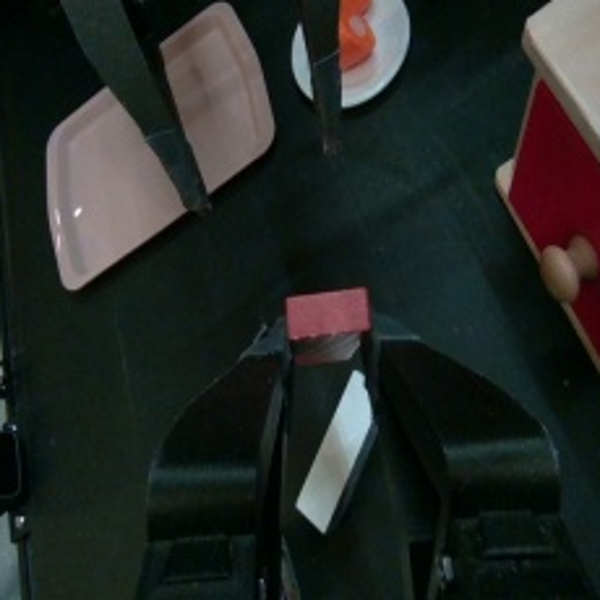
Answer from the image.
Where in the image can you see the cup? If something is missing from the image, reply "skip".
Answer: skip
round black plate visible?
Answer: nope
